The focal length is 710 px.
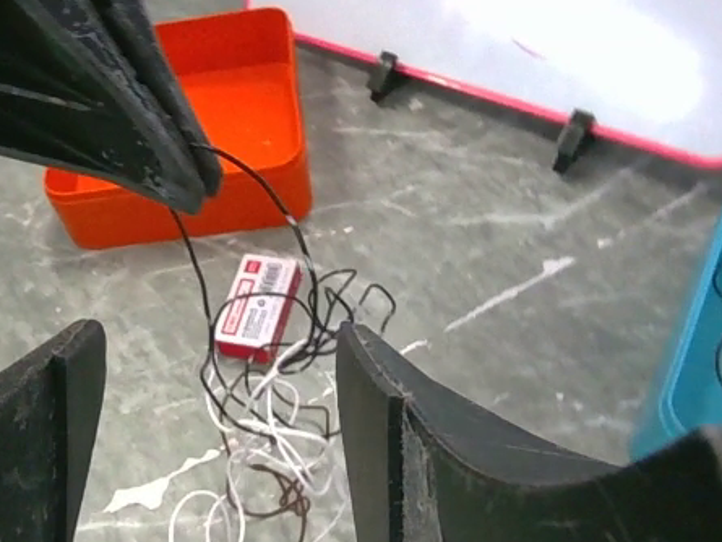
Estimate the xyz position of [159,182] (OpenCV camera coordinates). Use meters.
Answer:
(-0.057, -0.025, 0.192)

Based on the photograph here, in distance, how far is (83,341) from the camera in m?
0.128

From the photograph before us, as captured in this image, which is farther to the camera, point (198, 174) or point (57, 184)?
point (57, 184)

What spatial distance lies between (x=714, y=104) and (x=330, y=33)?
28.6 centimetres

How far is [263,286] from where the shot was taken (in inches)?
17.89

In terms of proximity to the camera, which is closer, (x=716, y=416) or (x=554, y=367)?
(x=716, y=416)

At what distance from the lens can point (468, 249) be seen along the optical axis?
487 mm

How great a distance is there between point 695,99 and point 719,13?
0.054m

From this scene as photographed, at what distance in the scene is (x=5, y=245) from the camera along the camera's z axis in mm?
502

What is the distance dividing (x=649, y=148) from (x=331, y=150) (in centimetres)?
21.6

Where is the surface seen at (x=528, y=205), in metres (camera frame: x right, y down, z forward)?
(0.112, -0.046, 0.509)

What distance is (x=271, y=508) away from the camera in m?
0.387

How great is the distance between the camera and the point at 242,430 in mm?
414

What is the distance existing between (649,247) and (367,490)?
41.9 cm

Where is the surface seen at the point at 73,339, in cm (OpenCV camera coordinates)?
(-5.4, 1.3, 12.7)

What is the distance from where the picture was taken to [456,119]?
561mm

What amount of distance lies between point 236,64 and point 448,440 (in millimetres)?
566

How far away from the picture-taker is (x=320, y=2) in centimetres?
59.2

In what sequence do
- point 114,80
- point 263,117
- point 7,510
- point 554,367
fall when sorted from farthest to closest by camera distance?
point 263,117 → point 554,367 → point 114,80 → point 7,510

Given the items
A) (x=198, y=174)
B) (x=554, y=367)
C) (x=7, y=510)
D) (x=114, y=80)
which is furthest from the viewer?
(x=554, y=367)

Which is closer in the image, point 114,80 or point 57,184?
point 114,80

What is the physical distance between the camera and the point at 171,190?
0.193 m

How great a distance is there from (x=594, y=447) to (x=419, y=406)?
341mm
